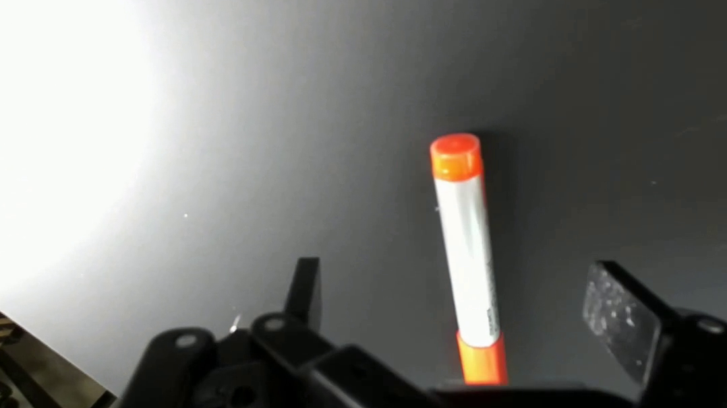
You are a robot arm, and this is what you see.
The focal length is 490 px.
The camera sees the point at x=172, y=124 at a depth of 7in.
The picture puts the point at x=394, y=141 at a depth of 7in.
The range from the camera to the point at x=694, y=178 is 7in.
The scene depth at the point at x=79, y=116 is 7in.
